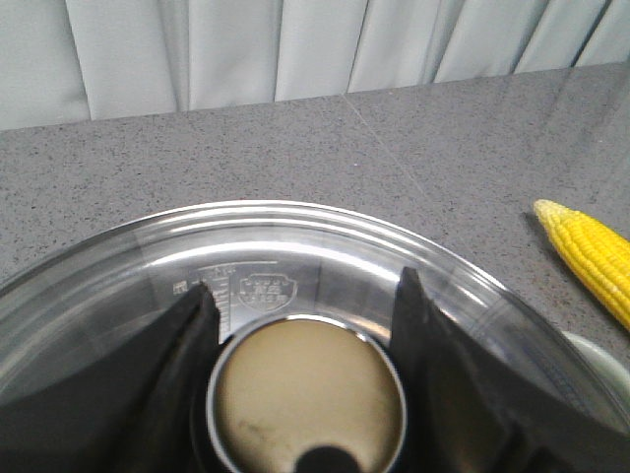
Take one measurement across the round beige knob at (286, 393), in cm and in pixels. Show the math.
Actual size: about 3.9 cm
Edge pixels: (207, 393), (404, 393)
Size in the image = 404 - 207 = 197 px
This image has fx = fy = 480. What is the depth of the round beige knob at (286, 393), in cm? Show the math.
Depth = focal length * actual size / size in the image = 480 * 3.9 / 197 = 9.5 cm
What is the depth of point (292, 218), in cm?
22.2
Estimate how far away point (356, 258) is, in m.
0.22
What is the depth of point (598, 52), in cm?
72.4
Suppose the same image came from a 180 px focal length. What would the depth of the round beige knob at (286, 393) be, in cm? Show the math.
Depth = focal length * actual size / size in the image = 180 * 3.9 / 197 = 3.6 cm
